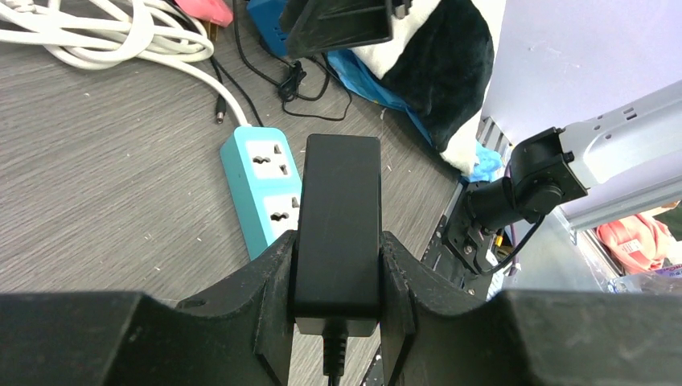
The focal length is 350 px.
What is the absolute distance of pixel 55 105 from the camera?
0.755 ft

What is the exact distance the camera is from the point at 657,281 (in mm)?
661

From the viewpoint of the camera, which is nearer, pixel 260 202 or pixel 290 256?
pixel 290 256

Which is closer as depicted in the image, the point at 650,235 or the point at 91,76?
the point at 91,76

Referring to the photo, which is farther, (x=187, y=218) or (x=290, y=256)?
(x=187, y=218)

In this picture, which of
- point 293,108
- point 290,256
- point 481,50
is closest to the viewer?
point 290,256

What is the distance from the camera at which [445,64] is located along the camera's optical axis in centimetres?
42.2

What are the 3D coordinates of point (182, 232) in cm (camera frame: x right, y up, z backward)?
(-11.2, -2.7, -24.7)

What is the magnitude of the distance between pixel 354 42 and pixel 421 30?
0.188m

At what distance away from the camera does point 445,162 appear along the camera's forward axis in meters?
0.522

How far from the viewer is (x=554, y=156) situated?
389mm

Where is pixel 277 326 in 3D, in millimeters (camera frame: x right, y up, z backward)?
(-17, -36, -94)

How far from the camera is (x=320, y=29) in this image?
251 mm

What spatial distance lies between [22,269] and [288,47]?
0.213 m

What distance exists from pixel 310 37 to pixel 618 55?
603mm

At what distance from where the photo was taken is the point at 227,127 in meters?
0.308

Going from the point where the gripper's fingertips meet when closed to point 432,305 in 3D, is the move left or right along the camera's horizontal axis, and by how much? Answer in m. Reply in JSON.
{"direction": "right", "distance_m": 0.020}

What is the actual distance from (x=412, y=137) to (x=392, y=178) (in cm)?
10.2

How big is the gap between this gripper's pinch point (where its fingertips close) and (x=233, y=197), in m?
0.157

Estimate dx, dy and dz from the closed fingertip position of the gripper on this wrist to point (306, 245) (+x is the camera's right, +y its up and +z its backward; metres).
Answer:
(-0.009, 0.001, 0.034)

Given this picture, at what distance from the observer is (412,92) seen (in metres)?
0.421

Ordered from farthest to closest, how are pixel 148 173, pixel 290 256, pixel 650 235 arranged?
pixel 650 235, pixel 148 173, pixel 290 256

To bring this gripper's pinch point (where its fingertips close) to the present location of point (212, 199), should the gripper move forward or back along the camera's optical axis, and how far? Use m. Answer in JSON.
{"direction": "forward", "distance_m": 0.122}

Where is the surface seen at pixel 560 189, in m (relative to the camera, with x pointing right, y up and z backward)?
(0.251, 0.007, -0.393)

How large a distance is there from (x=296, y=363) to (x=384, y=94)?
336mm

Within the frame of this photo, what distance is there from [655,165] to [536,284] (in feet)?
1.111

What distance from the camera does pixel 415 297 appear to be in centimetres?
7.3
